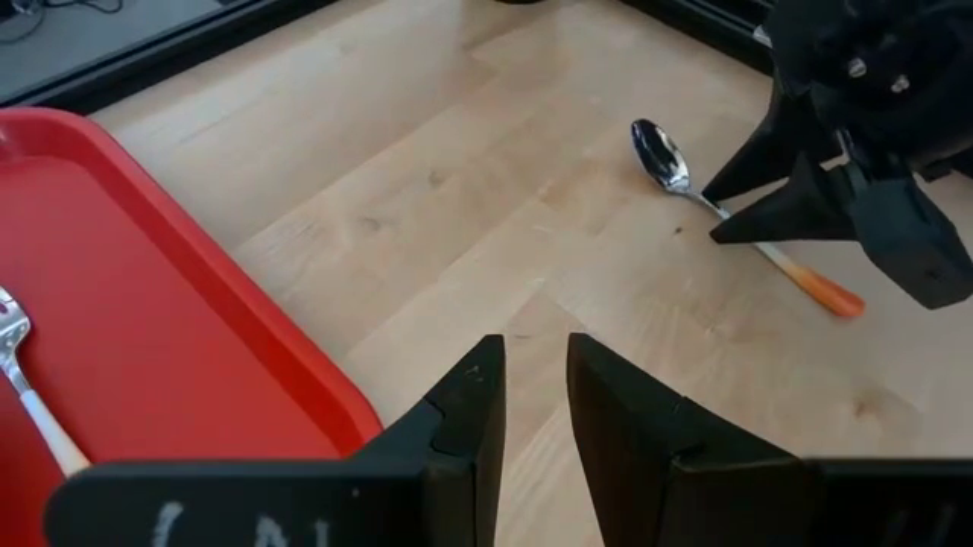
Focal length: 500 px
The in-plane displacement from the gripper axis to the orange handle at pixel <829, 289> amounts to 18.3 centimetres to the right and 4.6 centimetres down.
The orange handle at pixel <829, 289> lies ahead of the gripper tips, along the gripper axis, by 16.5 centimetres.
